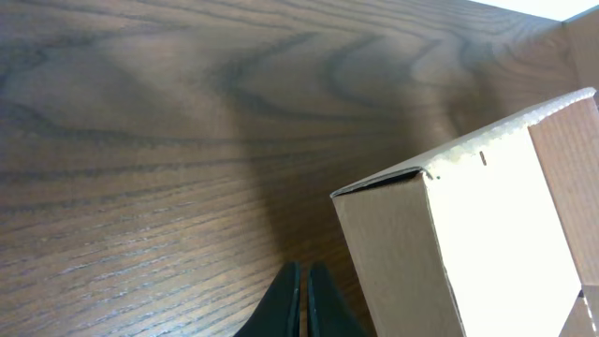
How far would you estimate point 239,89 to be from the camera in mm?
203

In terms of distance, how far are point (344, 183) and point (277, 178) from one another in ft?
0.20

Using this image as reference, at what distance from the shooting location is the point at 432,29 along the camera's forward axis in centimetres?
36.6

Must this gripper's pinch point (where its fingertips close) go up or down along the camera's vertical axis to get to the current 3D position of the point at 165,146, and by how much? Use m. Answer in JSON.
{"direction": "up", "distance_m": 0.046}

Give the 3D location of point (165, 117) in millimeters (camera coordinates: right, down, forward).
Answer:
(-78, -29, 173)

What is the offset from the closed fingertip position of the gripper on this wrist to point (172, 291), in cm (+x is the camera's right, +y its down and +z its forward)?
(-6.7, 3.1, 6.4)

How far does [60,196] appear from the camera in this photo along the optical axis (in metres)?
0.14

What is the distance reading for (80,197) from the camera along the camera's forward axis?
0.14m

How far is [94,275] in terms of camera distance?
142mm

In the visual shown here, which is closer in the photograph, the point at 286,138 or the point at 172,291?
the point at 172,291

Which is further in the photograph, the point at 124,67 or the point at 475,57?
the point at 475,57

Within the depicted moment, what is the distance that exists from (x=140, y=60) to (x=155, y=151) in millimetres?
53

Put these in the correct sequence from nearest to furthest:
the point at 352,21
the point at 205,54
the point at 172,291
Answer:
the point at 172,291
the point at 205,54
the point at 352,21

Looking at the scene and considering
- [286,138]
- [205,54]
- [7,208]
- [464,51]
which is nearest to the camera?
[7,208]

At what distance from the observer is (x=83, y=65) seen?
154 mm

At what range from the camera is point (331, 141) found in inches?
9.51

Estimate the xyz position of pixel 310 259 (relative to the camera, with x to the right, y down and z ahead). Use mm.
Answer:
(6, 63, 211)

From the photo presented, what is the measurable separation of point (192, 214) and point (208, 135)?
1.92 inches

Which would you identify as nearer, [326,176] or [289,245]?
[289,245]

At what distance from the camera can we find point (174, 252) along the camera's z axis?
0.16 m

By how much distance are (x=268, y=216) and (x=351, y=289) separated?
88mm

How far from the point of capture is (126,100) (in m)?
0.16

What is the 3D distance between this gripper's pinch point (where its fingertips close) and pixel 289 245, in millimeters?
110

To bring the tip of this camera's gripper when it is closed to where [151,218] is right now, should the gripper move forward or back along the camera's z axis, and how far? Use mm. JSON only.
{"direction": "forward", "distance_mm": 65}

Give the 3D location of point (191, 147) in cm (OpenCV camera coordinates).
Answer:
(-6.5, -1.3, 17.8)

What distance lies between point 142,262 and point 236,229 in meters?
0.05

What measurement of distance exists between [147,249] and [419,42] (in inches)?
13.38
